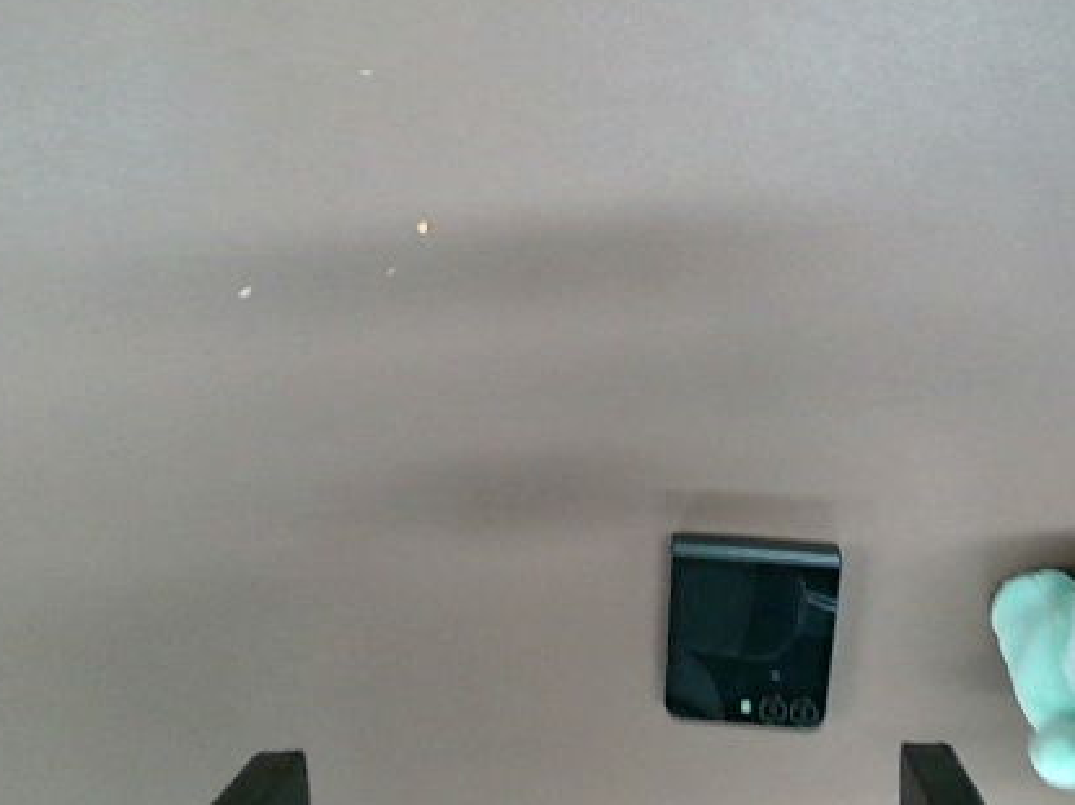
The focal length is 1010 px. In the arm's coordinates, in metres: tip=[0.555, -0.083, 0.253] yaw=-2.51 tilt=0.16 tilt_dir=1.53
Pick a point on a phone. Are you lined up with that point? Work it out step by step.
Phone: at (752, 632)
Spot straight below the gripper: (700, 398)
Offset right in the image ≈ 0.022 m
Offset up in the image ≈ -0.102 m
Image right, in the arm's axes = (cos(yaw), sin(yaw)) = (cos(-2.51), sin(-2.51)) = (-0.807, -0.590)
Image up, in the arm's axes = (-sin(yaw), cos(yaw)) = (0.590, -0.807)
Move = offset right · image right + offset up · image up = 0.022 · (-0.807, -0.590) + (-0.102) · (0.590, -0.807) = (-0.078, 0.069) m
Goal = tip + move = (0.555, -0.083) + (-0.078, 0.069) = (0.477, -0.014) m
Length of the move = √((-0.078)² + 0.069²) = 0.104 m
Lined up (within 0.02 m)? 0.104 ≥ 0.02, so no
